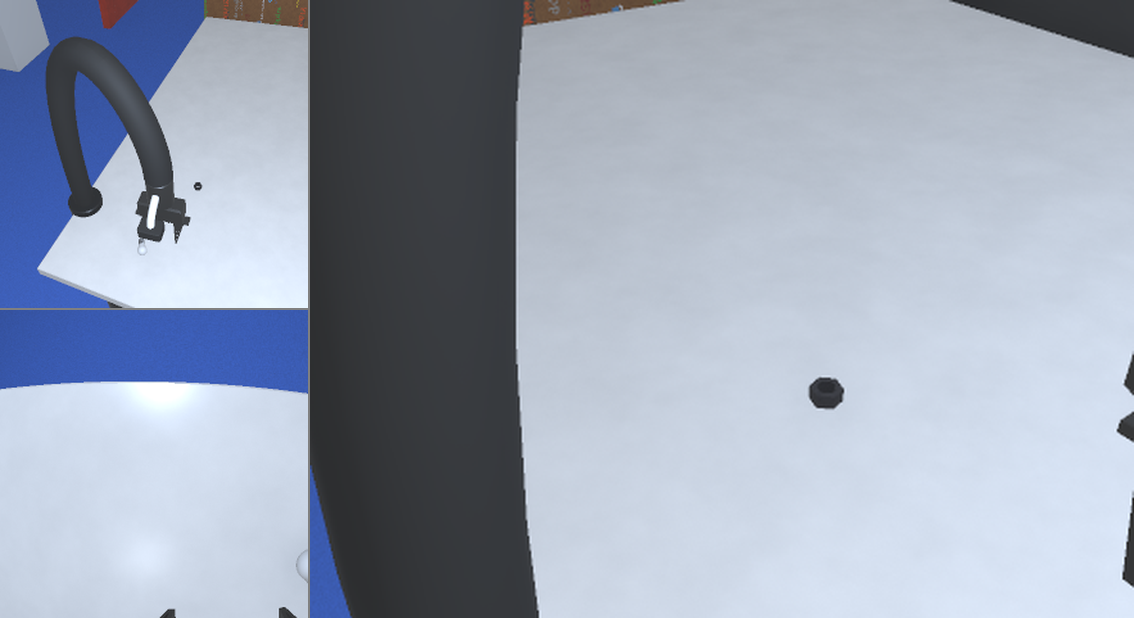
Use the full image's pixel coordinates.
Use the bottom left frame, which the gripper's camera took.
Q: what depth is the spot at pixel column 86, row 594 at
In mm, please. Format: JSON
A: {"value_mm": 215}
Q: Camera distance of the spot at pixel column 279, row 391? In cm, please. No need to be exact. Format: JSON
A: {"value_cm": 19}
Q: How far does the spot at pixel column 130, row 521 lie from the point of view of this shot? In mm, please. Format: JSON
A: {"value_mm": 208}
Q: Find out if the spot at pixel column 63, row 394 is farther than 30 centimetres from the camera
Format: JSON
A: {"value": false}
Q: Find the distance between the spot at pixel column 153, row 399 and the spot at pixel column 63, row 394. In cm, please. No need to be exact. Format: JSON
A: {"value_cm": 8}
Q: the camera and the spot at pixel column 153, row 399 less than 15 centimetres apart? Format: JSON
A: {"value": false}
